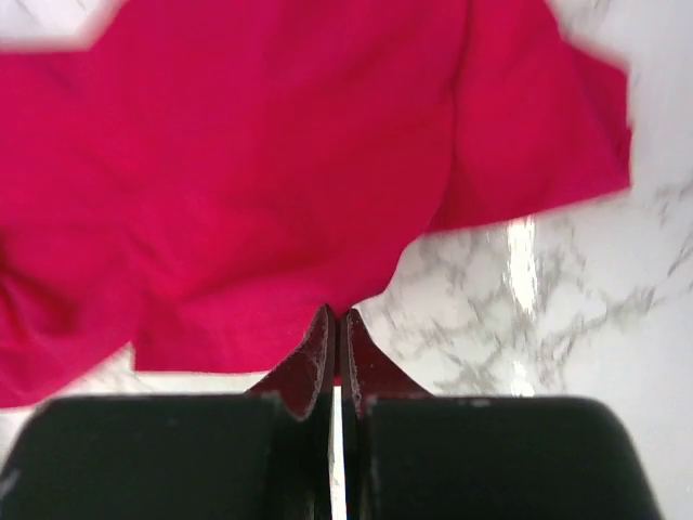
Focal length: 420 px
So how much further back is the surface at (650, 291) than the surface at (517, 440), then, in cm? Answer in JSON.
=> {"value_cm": 17.3}
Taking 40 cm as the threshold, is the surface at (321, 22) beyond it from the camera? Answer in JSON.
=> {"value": false}
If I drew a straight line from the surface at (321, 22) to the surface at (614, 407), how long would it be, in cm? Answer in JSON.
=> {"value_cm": 24.4}
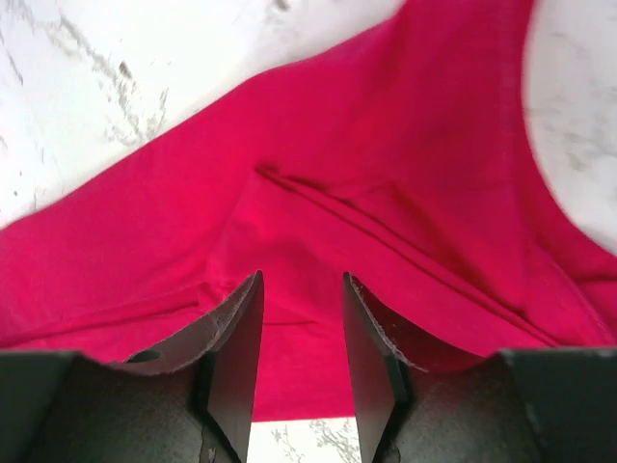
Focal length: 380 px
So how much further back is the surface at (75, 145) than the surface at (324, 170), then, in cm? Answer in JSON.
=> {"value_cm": 9.1}
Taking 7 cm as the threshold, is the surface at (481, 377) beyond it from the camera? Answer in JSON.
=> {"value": false}
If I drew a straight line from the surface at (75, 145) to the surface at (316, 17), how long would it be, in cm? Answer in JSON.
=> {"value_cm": 22.2}
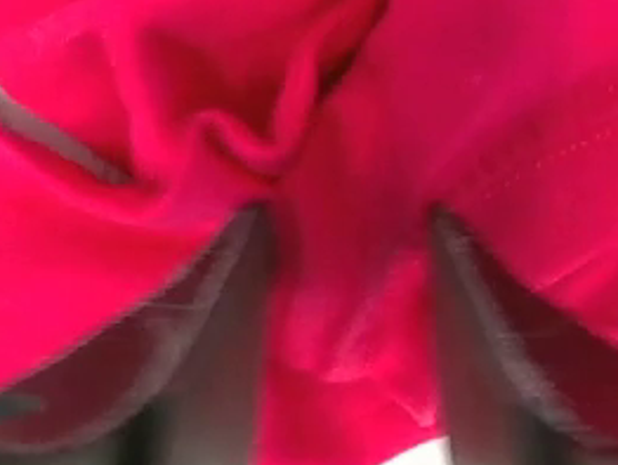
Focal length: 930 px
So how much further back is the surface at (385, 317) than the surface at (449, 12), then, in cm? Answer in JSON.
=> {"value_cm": 2.2}
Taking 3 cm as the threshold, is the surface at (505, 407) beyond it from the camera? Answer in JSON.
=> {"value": true}
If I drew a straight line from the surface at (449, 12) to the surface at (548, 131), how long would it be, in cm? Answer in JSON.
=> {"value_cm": 2.4}
